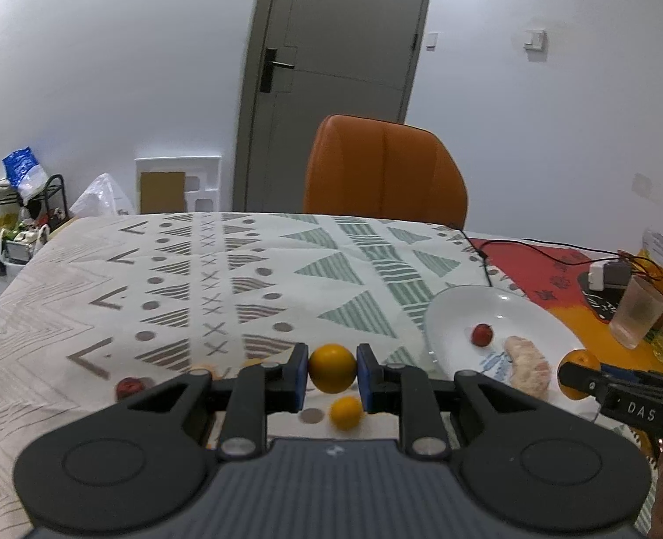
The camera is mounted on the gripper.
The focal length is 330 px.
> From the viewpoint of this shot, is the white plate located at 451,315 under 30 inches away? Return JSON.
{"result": true}
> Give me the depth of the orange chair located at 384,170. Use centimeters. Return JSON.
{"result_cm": 81.6}
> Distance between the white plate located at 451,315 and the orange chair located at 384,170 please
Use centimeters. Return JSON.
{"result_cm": 58.6}
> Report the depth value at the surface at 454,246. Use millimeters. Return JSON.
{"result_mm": 519}
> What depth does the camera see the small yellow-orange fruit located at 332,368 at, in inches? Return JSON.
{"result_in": 5.0}
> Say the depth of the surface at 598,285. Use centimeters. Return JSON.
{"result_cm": 49.4}
